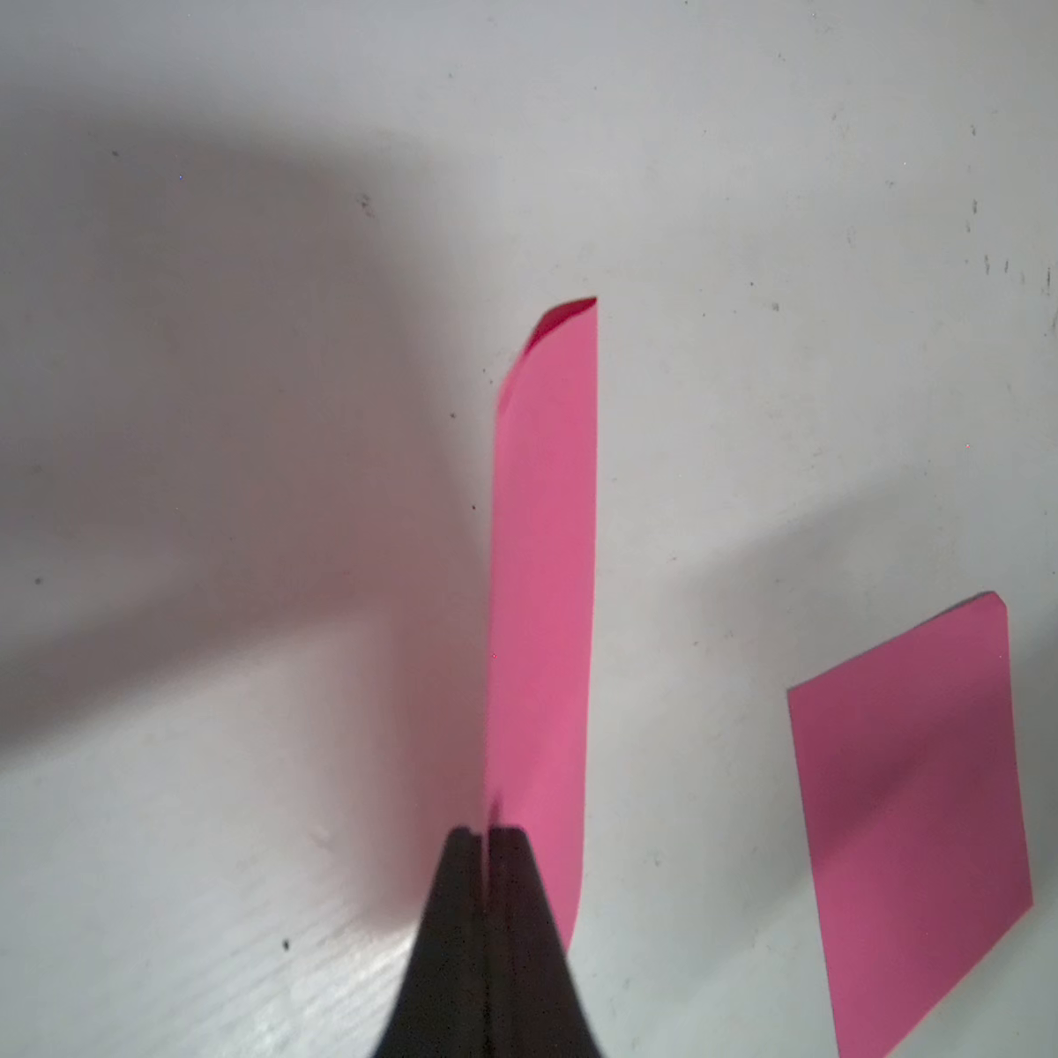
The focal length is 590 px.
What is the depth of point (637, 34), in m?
0.188
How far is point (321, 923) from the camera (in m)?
0.138
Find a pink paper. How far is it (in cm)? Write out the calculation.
Location: (901, 721)
Edges: (895, 640), (943, 997)
Size in pixels = √((943 - 895)² + (997 - 640)²) = 360 px
Actual size ≈ 14.4 cm
Depth = focal length × actual size / size in pixels = 590 × 14.4 / 360 = 23.6 cm
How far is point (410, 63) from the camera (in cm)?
15.4
